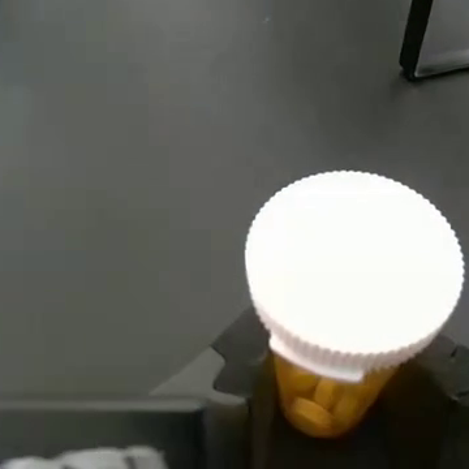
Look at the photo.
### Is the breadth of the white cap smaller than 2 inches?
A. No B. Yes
B

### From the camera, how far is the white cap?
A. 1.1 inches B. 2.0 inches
B

